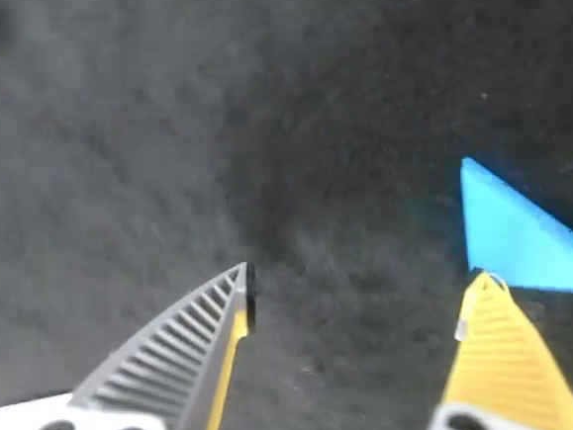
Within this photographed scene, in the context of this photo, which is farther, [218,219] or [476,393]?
[218,219]

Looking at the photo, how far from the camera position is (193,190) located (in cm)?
11.9

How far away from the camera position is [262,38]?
104 mm

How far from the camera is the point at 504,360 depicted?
0.092m

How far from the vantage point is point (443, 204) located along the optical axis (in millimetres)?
112

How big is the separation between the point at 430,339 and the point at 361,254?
3.2cm

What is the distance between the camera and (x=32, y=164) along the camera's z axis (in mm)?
123

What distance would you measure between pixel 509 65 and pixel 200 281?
9.4 cm

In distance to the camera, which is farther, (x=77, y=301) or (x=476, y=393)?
(x=77, y=301)

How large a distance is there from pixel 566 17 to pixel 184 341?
10.5cm

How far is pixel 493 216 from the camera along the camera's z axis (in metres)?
0.110

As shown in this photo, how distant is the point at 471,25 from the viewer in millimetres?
98

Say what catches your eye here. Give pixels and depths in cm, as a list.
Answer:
- blue triangle (513, 241): 11.2 cm

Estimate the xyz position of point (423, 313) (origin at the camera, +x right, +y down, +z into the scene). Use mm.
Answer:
(37, 27, 124)

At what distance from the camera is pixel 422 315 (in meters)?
0.124

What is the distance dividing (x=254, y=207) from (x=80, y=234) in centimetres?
5.3

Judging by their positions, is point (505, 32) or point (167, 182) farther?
point (167, 182)

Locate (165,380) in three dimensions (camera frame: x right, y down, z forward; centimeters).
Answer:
(-2.3, 3.1, 8.5)
